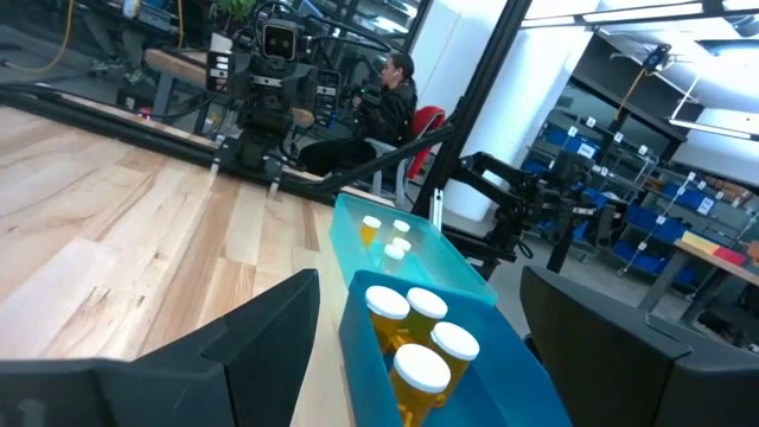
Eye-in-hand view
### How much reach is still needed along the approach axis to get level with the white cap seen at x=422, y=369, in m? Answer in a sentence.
The approach-axis offset between the TCP and the white cap seen at x=422, y=369 is 0.141 m.

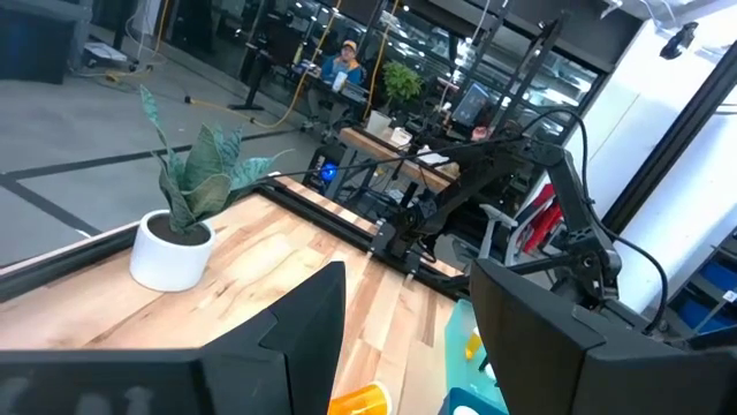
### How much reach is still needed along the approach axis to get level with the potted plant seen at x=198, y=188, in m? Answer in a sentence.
The approach-axis offset between the TCP and the potted plant seen at x=198, y=188 is 0.327 m.

